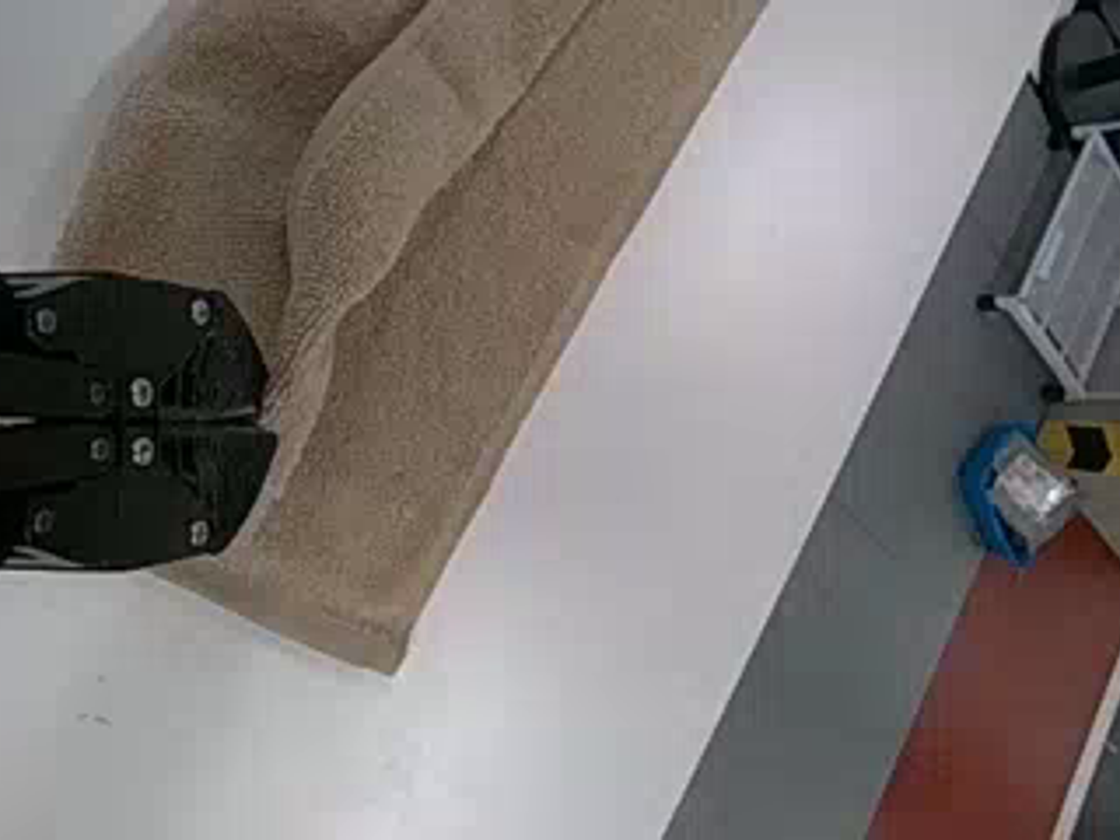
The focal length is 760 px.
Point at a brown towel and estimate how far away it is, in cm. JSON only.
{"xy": [488, 113], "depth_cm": 29.9}
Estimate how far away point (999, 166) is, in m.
1.849
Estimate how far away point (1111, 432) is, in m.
1.837
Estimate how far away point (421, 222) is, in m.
0.297
